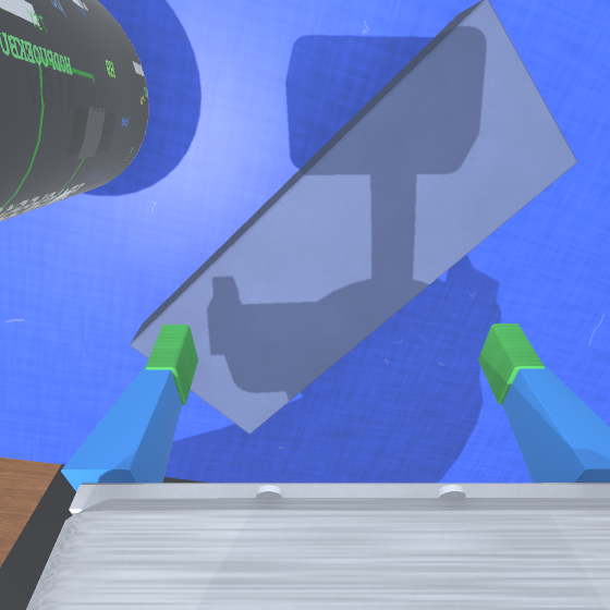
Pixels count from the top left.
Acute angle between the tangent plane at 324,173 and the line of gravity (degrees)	90 deg
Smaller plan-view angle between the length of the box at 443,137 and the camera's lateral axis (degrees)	42 deg
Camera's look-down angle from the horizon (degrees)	66 deg
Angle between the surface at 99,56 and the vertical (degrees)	0 deg
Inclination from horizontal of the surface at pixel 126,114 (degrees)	90 deg
